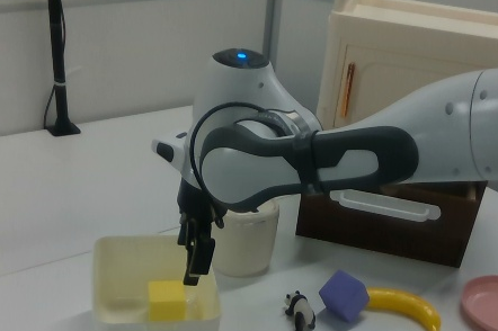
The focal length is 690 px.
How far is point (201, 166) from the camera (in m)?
0.785
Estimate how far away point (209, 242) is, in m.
0.952
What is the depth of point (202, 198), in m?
0.934
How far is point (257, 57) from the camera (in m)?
0.838
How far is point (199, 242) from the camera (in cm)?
94.8
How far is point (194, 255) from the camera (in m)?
0.957
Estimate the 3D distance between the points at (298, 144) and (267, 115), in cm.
11.0
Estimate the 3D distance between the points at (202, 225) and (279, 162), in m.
0.257
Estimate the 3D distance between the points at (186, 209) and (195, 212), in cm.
1.4
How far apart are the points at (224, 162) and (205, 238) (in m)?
0.215
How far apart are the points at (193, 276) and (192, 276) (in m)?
0.002
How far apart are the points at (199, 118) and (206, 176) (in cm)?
11.7
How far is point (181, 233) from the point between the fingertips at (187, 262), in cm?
4.9
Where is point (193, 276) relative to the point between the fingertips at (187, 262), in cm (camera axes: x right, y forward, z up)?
1.3, -5.6, -2.0
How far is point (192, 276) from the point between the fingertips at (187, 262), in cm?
6.1
